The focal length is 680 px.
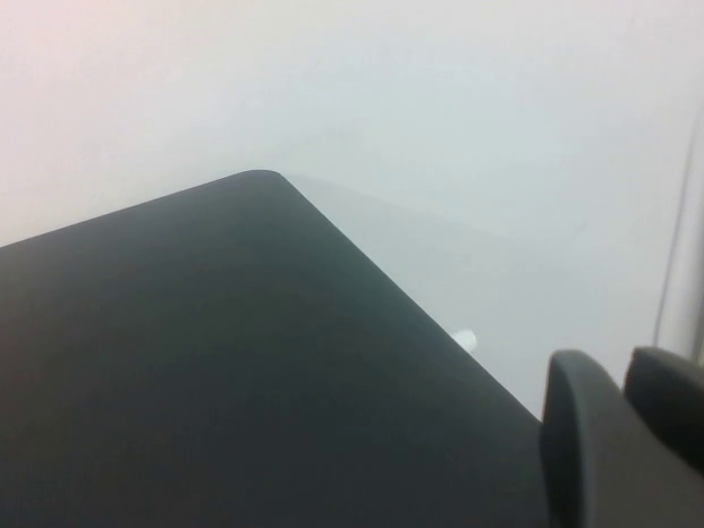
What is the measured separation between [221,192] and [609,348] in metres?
0.555

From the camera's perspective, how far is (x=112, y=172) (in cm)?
52.9

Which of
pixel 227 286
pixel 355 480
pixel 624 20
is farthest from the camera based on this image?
pixel 624 20

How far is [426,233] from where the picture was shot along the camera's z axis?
677 millimetres

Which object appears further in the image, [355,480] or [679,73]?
[679,73]

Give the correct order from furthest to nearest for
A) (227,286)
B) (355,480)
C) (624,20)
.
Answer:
(624,20) → (227,286) → (355,480)

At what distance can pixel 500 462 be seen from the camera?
0.315 metres

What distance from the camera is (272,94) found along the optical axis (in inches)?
21.65

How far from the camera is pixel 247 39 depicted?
52.3 cm

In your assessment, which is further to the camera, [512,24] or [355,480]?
[512,24]

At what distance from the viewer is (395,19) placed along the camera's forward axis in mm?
562

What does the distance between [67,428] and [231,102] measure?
0.946ft

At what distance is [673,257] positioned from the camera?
84.3 centimetres

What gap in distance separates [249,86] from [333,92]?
0.072 m

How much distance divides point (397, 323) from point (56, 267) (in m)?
0.256

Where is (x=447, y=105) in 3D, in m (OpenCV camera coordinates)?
(0.086, -0.143, 0.618)

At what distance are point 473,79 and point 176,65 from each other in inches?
10.32

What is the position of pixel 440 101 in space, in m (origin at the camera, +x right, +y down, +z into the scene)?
(0.079, -0.146, 0.614)

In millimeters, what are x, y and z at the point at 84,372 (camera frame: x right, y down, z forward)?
(-153, 62, 392)

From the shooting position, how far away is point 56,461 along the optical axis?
0.334m

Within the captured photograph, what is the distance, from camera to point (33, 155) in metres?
0.502

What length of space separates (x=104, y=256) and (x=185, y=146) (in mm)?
108

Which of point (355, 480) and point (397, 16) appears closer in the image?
point (355, 480)
